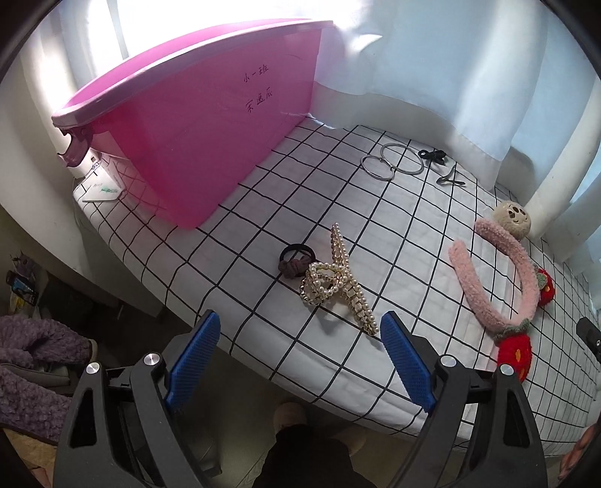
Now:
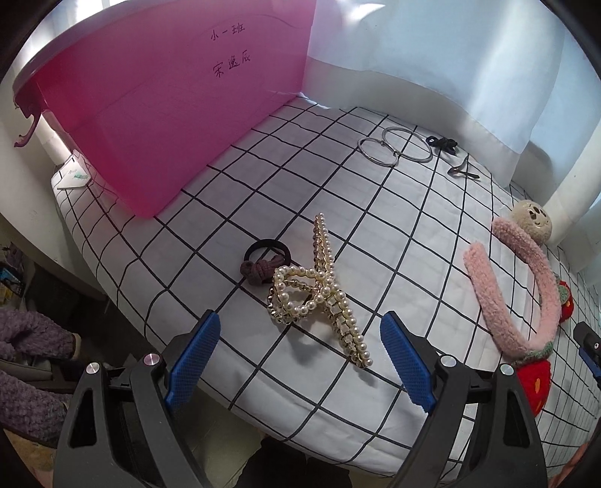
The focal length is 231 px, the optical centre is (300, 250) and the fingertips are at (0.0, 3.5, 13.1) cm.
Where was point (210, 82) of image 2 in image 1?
[243, 116]
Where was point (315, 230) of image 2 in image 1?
[332, 235]
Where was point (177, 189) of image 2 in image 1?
[215, 204]
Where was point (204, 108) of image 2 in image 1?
[238, 138]
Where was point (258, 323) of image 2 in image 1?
[294, 306]
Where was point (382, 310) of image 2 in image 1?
[384, 294]
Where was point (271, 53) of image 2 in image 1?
[287, 84]
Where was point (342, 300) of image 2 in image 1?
[355, 284]
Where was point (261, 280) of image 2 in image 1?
[295, 274]
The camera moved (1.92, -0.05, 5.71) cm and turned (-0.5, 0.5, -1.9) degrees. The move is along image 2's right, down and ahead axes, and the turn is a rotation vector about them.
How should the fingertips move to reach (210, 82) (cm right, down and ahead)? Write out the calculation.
In image 1: (243, 116)
Lens distortion: too large to triangulate
Estimated depth ≈ 14.3 cm
Right of the camera ≈ -7.4 cm
Down from the camera ≈ -14.0 cm
From the fingertips = (right, down, depth) − fingertips = (-7.4, -14.0, 14.3) − (0.0, 3.5, 13.1) = (-7.4, -17.5, 1.2) cm
Would the fingertips close on that exact spot? no
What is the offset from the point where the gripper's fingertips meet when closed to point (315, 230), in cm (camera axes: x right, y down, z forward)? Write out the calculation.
In image 1: (332, 235)
Lens distortion: small
With the camera's turn undone = (332, 235) rotated by (0.5, -0.5, 1.9) degrees = (330, 234)
Shift in x = 330 − 315 = 15 px
Pixels from centre = 330 − 300 = 30 px
Depth = (focal length × move right − pixels from centre × move ahead) ÷ shift = (231 × 1.92 − 30 × 5.71) ÷ 15 = (443.52 − 171.3) ÷ 15 = 272.22 ÷ 15 = 18.1 cm
Right of the camera = (x − centre x) × depth ÷ focal length = (315 − 300) × 18.1 ÷ 231 = 1.2 cm
Down from the camera = (y − centre y) × depth ÷ focal length = (230 − 250) × 18.1 ÷ 231 = -1.6 cm
From the fingertips = (right, down, depth) − fingertips = (1.2, -1.6, 18.1) − (0.0, 3.5, 13.1) = (1.2, -5.1, 5.0) cm
Would the fingertips close on that exact spot? no
